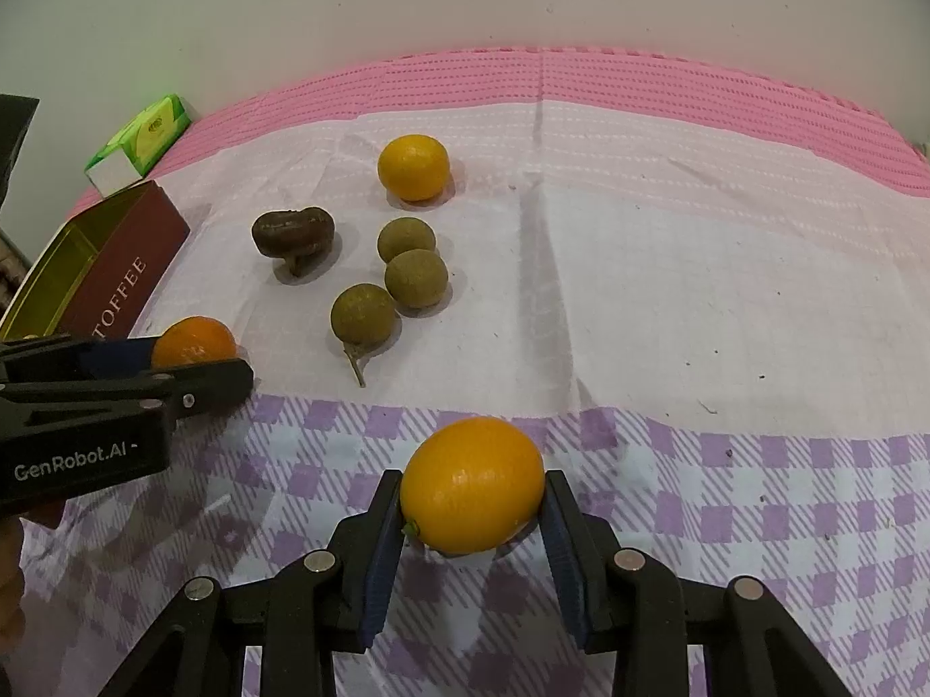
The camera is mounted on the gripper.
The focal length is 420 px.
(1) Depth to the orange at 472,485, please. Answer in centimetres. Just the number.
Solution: 9.8
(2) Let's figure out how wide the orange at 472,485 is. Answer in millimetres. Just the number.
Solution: 39
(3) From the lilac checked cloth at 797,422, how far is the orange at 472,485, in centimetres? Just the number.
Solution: 13.0
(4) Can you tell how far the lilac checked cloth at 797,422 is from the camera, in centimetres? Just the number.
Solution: 12.5
